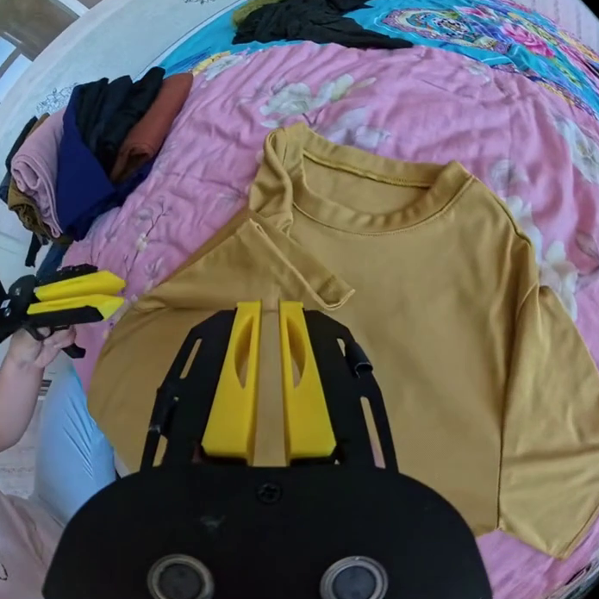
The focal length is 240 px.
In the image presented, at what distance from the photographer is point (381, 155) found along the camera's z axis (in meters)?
0.224

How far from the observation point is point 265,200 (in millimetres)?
245

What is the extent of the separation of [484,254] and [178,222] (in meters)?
0.348

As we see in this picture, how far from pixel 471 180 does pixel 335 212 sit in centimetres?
13.3

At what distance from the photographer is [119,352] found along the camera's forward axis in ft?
0.890

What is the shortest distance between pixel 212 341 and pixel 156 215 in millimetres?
322

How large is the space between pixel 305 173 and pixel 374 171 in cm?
7.3

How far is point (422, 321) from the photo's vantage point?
18.0 cm

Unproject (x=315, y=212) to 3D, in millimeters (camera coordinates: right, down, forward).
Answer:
(16, -85, 230)

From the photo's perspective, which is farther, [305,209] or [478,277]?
[305,209]

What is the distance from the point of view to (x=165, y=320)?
0.826 ft

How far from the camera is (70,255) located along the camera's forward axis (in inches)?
16.25

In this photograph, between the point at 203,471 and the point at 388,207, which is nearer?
the point at 203,471

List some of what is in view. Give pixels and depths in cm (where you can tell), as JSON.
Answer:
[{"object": "black garment", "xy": [324, 15]}, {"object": "yellow short-sleeve T-shirt", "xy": [406, 294], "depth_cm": 19.0}, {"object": "turquoise cover", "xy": [475, 19]}]

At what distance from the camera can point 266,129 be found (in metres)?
0.281

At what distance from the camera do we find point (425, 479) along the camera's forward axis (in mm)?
142

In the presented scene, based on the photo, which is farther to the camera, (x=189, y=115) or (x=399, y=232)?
(x=189, y=115)

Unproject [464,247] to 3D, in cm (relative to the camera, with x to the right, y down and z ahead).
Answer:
(14.2, -4.4, 18.1)
